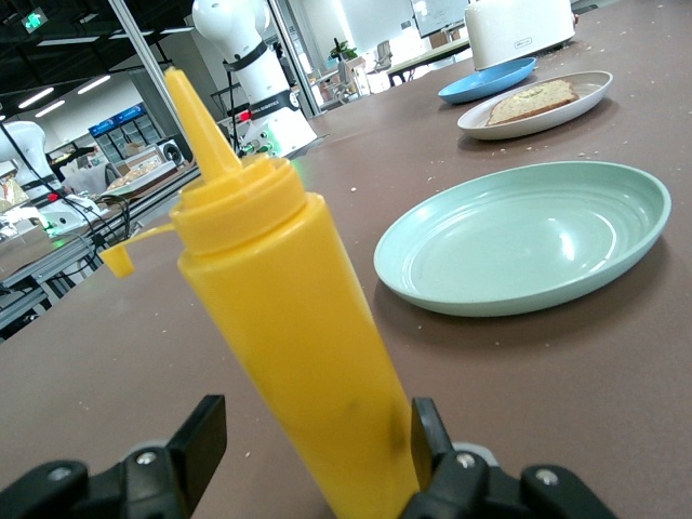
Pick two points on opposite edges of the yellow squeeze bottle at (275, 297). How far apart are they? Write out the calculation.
Real size ≈ 3.6 cm
Edges: (222, 332), (345, 254)
Apparent size = √((345 - 222)² + (332 - 254)²) = 146 px
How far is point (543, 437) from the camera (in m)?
0.180
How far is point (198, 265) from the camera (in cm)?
9.5
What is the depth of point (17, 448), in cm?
33.7
